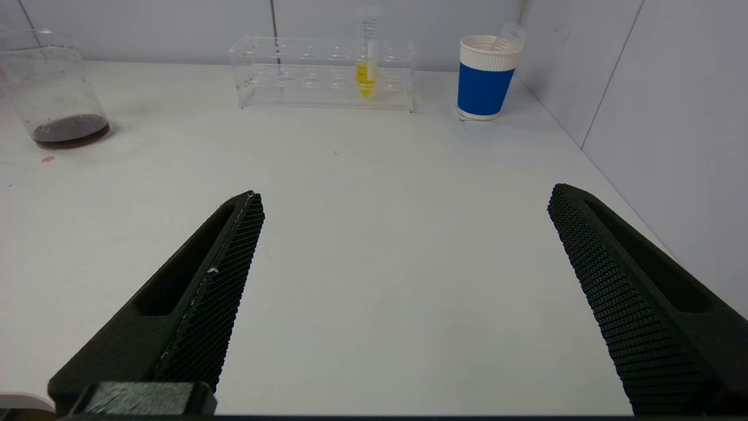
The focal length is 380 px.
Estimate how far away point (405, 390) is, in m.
0.218
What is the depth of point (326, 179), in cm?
38.4
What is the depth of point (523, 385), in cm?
22.3
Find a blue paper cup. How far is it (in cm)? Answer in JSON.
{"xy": [487, 65], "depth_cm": 45.3}
